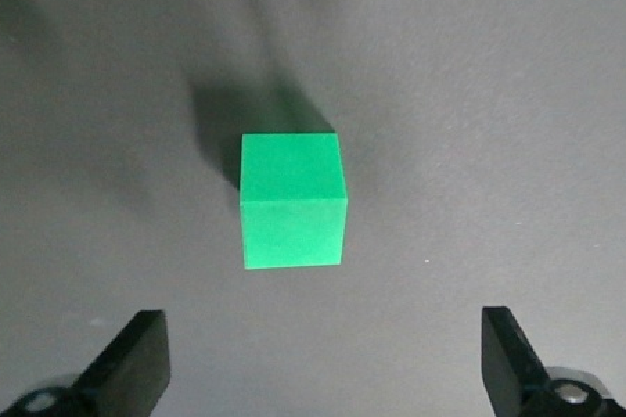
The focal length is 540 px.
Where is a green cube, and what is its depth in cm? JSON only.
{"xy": [294, 200], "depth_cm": 17.4}
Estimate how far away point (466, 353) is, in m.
0.33
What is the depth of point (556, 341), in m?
0.33
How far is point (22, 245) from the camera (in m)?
0.22
